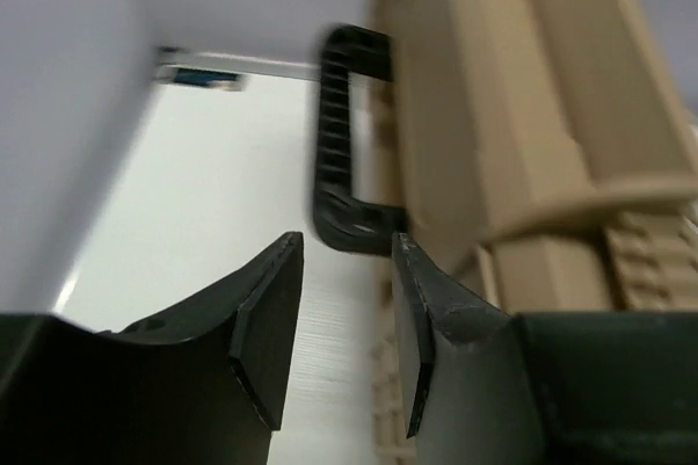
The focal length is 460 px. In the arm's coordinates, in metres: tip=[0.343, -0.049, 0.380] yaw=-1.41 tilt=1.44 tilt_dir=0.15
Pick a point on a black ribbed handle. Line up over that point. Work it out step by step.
Black ribbed handle: at (369, 58)
Going straight down, the gripper lands at: (330, 399)
Error right in the picture ≈ 0.016 m
Error up in the picture ≈ 0.185 m
Picture right, in the arm's axes = (cos(yaw), sin(yaw)) = (cos(-1.41), sin(-1.41)) = (0.160, -0.987)
Picture up, in the arm's axes = (-sin(yaw), cos(yaw)) = (0.987, 0.160)
Move = error right · picture right + error up · picture up = 0.016 · (0.160, -0.987) + 0.185 · (0.987, 0.160) = (0.185, 0.014) m
New position = tip + move = (0.343, -0.049) + (0.185, 0.014) = (0.528, -0.035) m
Length of the move = √(0.185² + 0.014²) = 0.186 m
Lined up to begin with (within 0.02 m)? 0.186 ≥ 0.02, so no
